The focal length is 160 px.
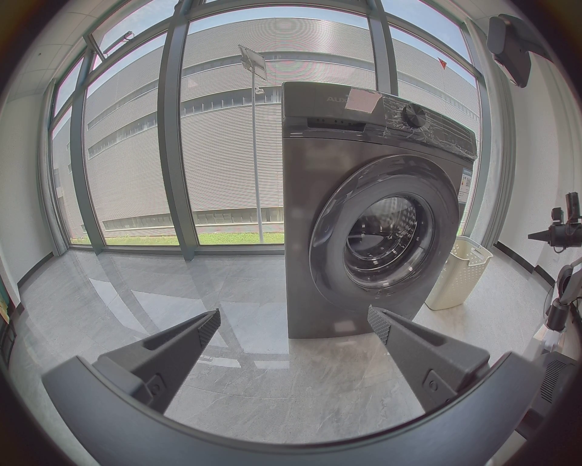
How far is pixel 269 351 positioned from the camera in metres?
0.53

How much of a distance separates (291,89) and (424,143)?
0.32m

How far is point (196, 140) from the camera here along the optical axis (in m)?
0.90

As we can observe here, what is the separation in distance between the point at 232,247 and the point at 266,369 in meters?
0.93

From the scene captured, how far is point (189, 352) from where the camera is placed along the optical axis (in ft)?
0.20

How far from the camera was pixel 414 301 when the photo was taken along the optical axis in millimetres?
499

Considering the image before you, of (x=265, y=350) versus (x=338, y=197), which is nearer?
(x=338, y=197)

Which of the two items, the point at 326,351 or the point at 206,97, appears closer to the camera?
the point at 326,351

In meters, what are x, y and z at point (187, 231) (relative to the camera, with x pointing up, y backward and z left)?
(0.012, -1.075, 0.791)

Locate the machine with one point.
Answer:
(376,213)

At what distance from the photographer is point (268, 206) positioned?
3.693ft

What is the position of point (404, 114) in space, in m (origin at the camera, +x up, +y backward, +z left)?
(0.256, -0.242, -0.248)

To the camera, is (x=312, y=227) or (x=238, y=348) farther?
(x=238, y=348)

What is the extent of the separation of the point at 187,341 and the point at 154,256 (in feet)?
5.30

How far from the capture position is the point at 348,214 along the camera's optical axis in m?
0.35

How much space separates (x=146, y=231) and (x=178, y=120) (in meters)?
1.02

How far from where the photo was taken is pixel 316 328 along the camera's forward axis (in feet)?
1.77

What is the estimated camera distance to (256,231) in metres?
1.21
